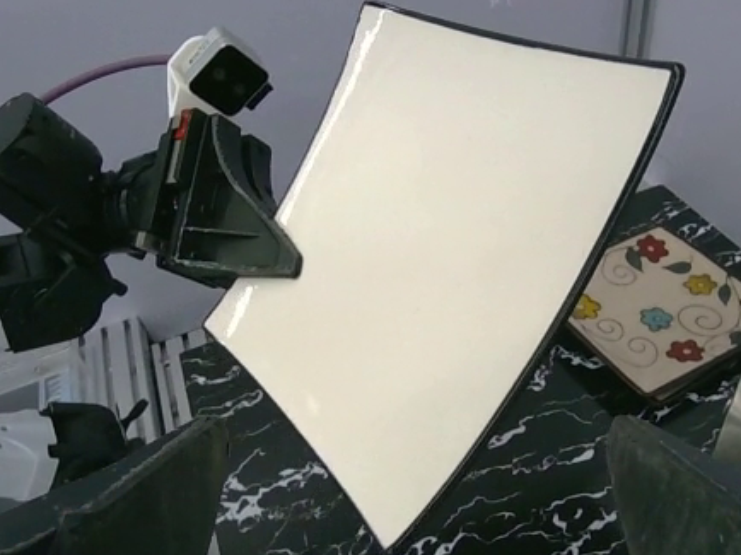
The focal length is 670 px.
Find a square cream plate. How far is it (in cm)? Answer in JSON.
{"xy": [475, 157], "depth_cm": 30.1}
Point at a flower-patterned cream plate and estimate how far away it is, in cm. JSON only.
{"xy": [661, 311], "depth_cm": 75.7}
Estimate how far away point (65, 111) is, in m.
0.686
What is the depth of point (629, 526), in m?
0.134
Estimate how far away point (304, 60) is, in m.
0.740
